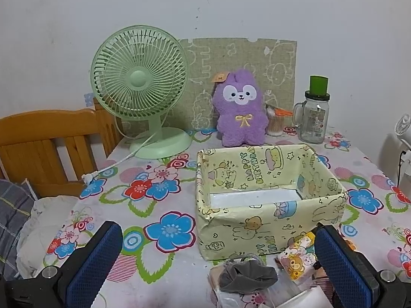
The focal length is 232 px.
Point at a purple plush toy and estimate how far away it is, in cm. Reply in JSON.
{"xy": [242, 110], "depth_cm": 59.5}
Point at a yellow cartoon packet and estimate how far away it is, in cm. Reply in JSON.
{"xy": [297, 257], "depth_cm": 25.6}
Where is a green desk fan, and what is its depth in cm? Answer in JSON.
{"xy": [143, 90], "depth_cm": 45.3}
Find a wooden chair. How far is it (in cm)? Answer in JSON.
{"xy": [33, 146], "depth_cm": 69.7}
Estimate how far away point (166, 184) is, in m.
0.47
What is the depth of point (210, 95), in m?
0.69
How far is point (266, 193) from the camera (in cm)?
41.6
